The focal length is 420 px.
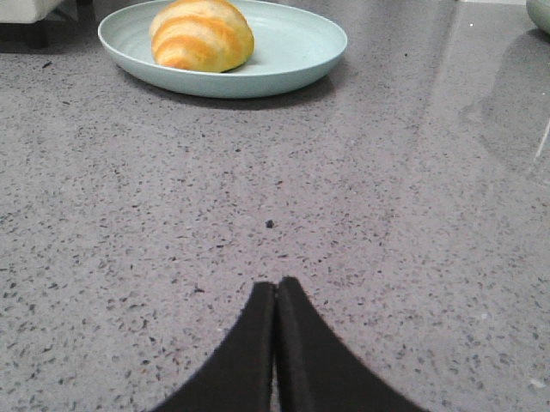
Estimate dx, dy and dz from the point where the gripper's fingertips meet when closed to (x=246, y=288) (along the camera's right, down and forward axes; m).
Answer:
(-0.014, 0.005, 0.052)

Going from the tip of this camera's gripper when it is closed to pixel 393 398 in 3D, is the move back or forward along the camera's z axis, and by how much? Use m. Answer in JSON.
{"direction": "back", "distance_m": 0.054}

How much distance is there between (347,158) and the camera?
0.25 m

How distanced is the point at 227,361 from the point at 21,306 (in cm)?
12.2

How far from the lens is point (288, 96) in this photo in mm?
319

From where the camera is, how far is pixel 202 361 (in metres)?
0.14

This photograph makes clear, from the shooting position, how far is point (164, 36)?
1.038 feet

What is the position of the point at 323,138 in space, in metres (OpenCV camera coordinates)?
(0.029, -0.038, 0.270)

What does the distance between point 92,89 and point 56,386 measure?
230 millimetres

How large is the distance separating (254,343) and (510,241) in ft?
0.55

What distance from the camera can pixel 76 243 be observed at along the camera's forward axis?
0.610 feet

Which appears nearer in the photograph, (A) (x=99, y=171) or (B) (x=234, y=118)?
(A) (x=99, y=171)

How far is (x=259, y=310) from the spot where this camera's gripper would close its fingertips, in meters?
0.02

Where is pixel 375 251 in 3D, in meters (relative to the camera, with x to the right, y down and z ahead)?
(0.044, 0.025, 0.190)

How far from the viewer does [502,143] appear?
0.28m

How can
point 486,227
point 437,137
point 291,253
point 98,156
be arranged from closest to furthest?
point 291,253
point 486,227
point 98,156
point 437,137

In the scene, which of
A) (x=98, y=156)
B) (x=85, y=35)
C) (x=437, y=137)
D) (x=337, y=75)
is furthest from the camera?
(x=85, y=35)

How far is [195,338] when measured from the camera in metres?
0.15

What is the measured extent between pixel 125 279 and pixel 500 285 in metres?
0.16

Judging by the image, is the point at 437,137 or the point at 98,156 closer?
the point at 98,156

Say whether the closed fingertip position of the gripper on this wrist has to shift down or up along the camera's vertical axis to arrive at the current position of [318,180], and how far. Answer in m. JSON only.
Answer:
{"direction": "up", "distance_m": 0.041}

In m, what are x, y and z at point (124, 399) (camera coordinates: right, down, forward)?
(-0.049, 0.064, 0.135)

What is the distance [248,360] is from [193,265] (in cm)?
10.6

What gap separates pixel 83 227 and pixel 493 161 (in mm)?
234

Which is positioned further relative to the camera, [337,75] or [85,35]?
[85,35]

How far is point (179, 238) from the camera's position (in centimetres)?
18.9

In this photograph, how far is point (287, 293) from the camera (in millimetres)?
103
